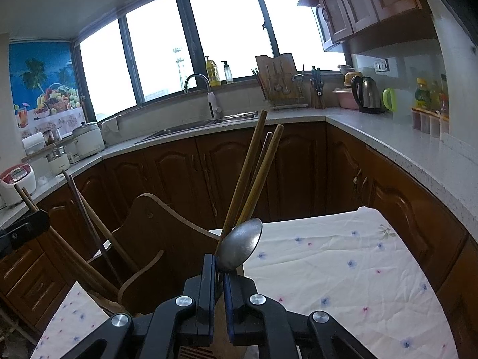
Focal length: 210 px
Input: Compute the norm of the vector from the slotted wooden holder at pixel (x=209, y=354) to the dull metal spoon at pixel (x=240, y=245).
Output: 0.110 metres.
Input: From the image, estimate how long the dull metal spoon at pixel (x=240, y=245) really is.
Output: 0.033 metres.
